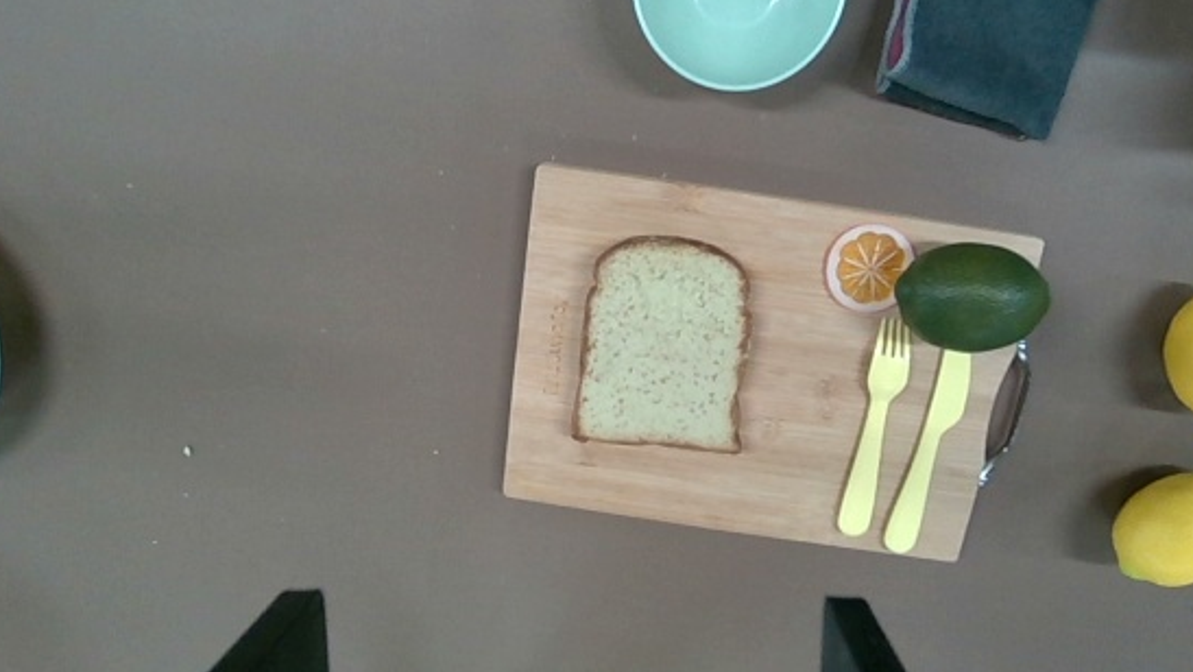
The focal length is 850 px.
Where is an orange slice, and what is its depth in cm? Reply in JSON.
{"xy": [866, 256], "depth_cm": 54.0}
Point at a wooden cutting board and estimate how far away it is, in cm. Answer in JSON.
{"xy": [775, 489], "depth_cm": 59.2}
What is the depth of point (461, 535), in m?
0.630
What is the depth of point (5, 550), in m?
0.656
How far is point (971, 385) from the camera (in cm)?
56.3
